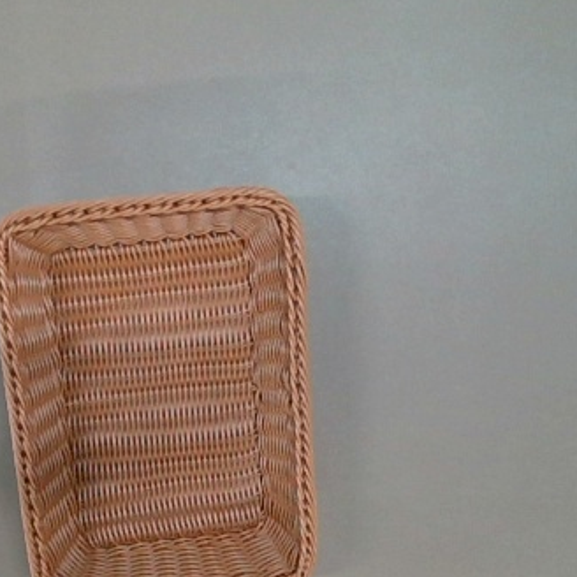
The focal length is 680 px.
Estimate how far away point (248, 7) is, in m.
0.550
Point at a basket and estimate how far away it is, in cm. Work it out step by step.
Position in the image: (148, 314)
Edges: (9, 413), (308, 386)
Size in pixels = sqrt((308 - 9)^2 + (413 - 386)^2) = 300 px
True size ≈ 24.2 cm
Depth = focal length * true size / size in pixels = 680 * 24.2 / 300 = 54.9 cm
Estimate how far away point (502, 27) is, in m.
0.553
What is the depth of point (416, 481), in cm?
63.0
